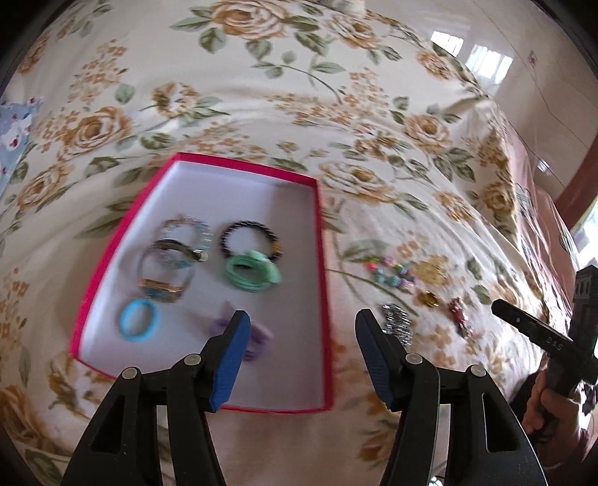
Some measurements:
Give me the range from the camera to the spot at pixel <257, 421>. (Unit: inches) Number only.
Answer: 5.7
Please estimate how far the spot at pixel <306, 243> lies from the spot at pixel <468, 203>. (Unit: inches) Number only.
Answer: 20.9
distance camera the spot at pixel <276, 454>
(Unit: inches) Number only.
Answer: 5.1
